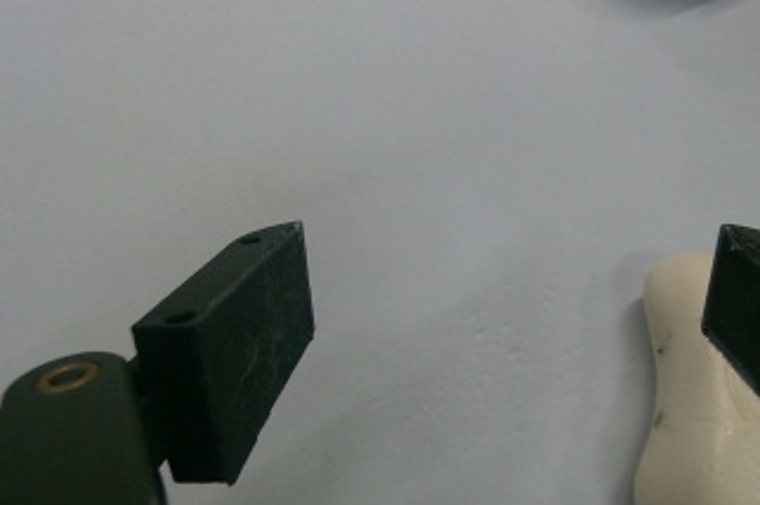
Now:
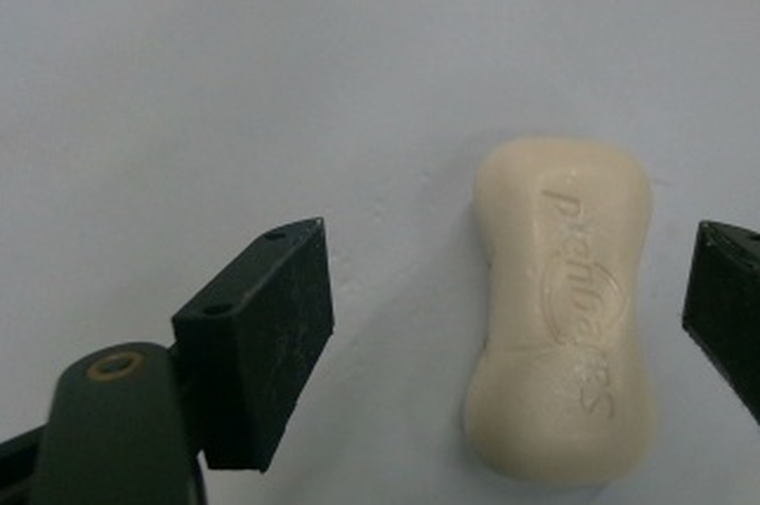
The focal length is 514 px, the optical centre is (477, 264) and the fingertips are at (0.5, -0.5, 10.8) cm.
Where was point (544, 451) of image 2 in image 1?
out of view
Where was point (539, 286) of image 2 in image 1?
[724, 365]
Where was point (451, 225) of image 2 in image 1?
[613, 320]
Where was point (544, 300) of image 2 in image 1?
[728, 379]
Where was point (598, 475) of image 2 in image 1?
out of view
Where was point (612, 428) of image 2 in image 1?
out of view
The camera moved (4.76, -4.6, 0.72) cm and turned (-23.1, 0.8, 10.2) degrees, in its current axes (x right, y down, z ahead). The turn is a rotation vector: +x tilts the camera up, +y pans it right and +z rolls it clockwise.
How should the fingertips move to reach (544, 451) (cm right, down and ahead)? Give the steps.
Same point in image 1: out of view, so can't triangulate
Depth by eye ≈ 12.5 cm
Right of the camera = (x − centre x) × depth ÷ focal length = (544 − 477) × 12.5 ÷ 514 = 1.6 cm
Down from the camera = (y − centre y) × depth ÷ focal length = (451 − 264) × 12.5 ÷ 514 = 4.5 cm
From the fingertips = (right, down, depth) − fingertips = (1.6, 4.5, 12.5) − (0.5, -0.5, 10.8) = (1.1, 5.0, 1.7) cm
Between the fingers? no
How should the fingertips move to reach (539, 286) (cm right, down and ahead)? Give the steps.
Same point in image 1: (724, 365)
Lens distortion: small
Without the rotation = (724, 365) rotated by (23.1, -0.8, -10.2) degrees = (715, 110)
Shift in x = 715 − 539 = 176 px
Pixels from centre = 715 − 477 = 238 px
Depth = (focal length × move right − pixels from centre × move ahead) ÷ shift = (514 × 4.76 − 238 × 0.72) ÷ 176 = (2446.64 − 171.36) ÷ 176 = 2275.28 ÷ 176 = 12.9 cm
Right of the camera = (x − centre x) × depth ÷ focal length = (539 − 477) × 12.9 ÷ 514 = 1.6 cm
Down from the camera = (y − centre y) × depth ÷ focal length = (286 − 264) × 12.9 ÷ 514 = 0.6 cm
From the fingertips = (right, down, depth) − fingertips = (1.6, 0.6, 12.9) − (0.5, -0.5, 10.8) = (1.1, 1.1, 2.1) cm
Between the fingers? no
